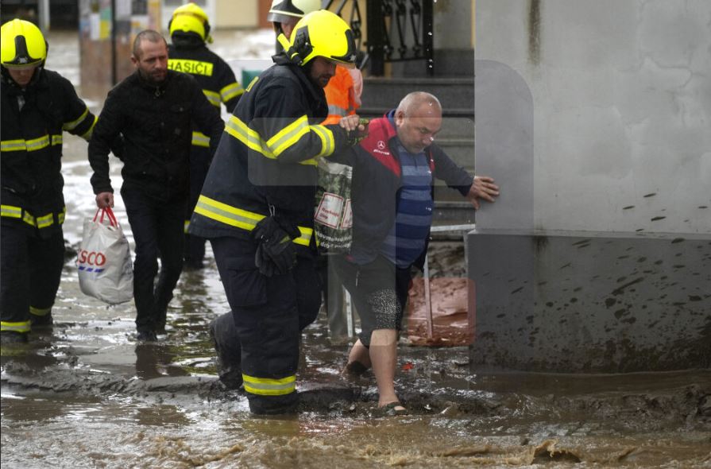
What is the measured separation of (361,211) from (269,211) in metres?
0.81

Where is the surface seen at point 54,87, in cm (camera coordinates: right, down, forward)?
(-180, -88, 1367)

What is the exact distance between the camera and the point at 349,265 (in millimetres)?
11414

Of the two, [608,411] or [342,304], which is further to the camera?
[342,304]

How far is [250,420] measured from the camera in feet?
35.0

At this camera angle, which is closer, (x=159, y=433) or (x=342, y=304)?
(x=159, y=433)

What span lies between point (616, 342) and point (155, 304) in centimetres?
349

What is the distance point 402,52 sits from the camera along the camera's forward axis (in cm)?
2130

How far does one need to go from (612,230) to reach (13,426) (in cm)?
322

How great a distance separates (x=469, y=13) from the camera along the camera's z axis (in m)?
23.3

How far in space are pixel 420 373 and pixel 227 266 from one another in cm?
203

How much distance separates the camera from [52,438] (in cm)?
997

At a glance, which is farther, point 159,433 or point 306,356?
point 306,356

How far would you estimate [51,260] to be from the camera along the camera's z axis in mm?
14250

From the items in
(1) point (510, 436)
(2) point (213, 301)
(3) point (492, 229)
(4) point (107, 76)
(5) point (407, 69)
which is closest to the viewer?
(1) point (510, 436)

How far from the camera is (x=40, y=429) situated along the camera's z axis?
10.3 metres

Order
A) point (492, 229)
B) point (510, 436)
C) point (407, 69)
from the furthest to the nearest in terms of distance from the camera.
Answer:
point (407, 69), point (492, 229), point (510, 436)

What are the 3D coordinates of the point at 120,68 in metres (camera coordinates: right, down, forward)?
(-4.38, -3.09, 42.72)

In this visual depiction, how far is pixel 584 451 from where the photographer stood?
9.49 m

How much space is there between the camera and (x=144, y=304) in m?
13.7

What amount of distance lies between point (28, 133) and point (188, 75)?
1.13 m

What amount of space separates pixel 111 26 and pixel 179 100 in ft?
93.4

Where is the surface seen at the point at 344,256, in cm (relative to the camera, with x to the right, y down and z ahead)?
(-6, 11, 1137)
